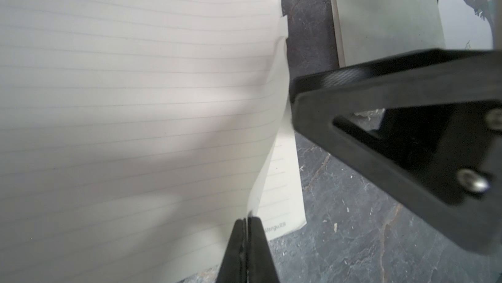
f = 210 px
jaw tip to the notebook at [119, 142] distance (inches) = 3
